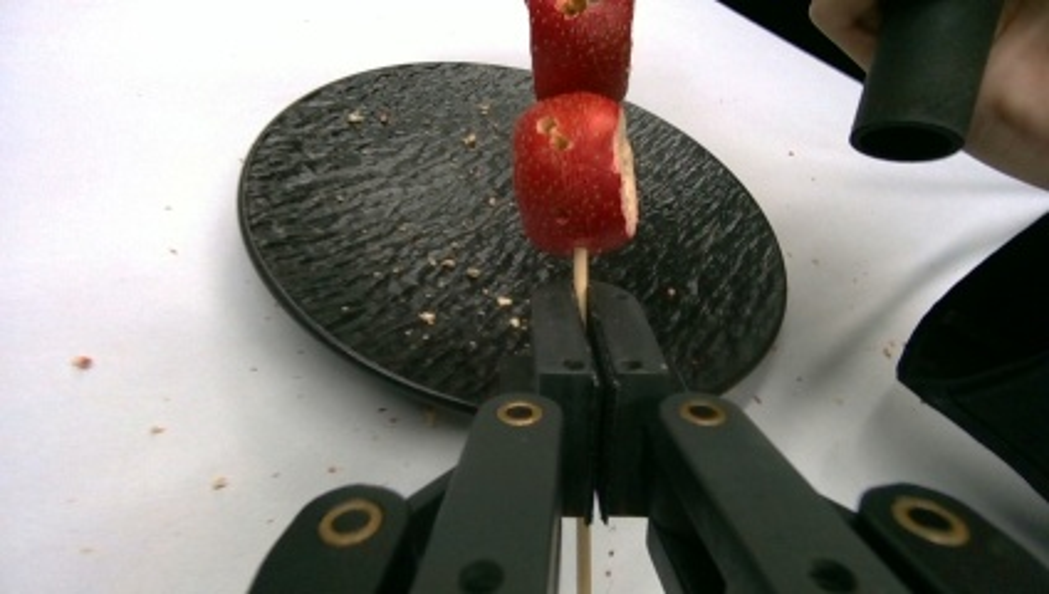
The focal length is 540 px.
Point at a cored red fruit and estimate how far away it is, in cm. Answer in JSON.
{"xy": [572, 154], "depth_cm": 8.9}
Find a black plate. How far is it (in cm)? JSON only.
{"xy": [379, 226], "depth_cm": 19.6}
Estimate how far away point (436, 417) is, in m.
0.161
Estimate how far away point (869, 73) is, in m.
0.136
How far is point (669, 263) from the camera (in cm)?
21.7
